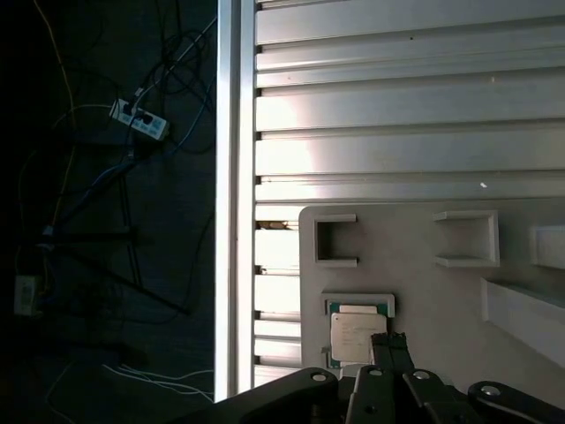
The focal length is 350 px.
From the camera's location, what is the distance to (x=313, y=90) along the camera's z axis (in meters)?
0.302

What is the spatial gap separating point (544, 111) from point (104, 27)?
155.4 cm

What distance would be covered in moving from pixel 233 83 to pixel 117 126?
3.926ft

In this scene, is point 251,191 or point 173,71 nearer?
point 251,191

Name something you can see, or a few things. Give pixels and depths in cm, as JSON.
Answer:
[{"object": "cpu", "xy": [357, 336], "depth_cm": 26.4}]

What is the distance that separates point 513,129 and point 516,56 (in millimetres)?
56

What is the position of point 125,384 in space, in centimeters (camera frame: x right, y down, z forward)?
(-57.5, 61.5, 128.6)

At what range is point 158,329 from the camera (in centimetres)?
126.6

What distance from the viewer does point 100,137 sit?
4.422 ft

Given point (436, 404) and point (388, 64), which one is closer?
point (436, 404)

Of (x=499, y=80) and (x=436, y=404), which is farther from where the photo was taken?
(x=499, y=80)

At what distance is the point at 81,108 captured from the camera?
1.369 m

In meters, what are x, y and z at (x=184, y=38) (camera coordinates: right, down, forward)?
(-0.352, -0.661, 1.273)

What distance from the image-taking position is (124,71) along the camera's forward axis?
1328mm

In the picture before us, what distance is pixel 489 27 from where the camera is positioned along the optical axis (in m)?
0.273

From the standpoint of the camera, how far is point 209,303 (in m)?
1.226

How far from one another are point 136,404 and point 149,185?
0.803 meters

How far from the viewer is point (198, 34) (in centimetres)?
126.3
